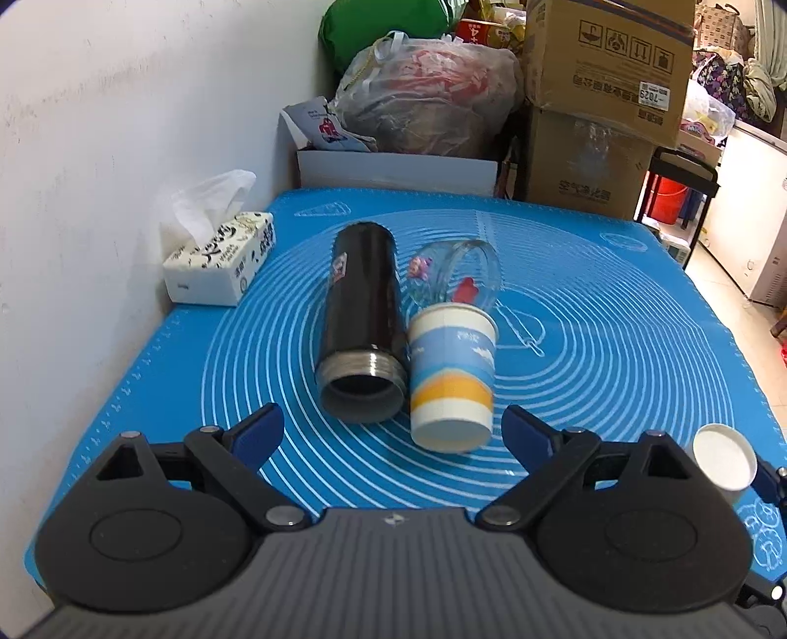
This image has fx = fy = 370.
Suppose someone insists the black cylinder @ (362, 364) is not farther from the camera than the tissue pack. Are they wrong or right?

right

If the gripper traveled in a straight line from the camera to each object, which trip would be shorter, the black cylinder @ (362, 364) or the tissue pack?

the black cylinder

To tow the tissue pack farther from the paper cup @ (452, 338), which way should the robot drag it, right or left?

left

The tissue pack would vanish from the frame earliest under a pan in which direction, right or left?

right

